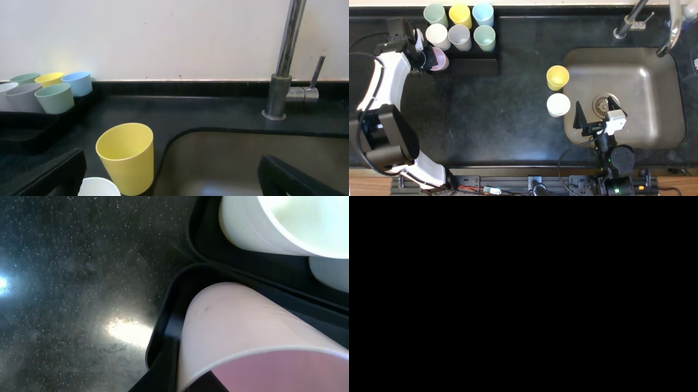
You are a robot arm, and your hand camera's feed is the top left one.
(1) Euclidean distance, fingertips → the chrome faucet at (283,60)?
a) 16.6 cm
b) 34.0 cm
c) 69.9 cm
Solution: b)
